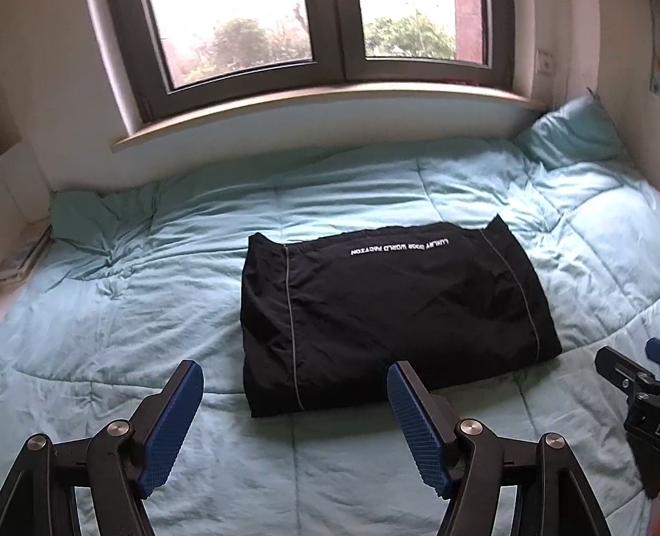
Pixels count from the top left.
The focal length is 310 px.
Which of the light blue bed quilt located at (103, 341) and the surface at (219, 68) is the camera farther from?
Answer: It would be the surface at (219, 68).
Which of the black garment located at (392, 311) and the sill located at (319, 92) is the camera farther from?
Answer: It would be the sill.
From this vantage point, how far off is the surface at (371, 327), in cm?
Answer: Depth: 42.3 cm.
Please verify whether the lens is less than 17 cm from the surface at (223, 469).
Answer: no
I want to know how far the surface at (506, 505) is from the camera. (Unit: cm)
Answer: Maybe 28.4 cm.
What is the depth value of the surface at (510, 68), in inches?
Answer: I'd say 30.5 in.
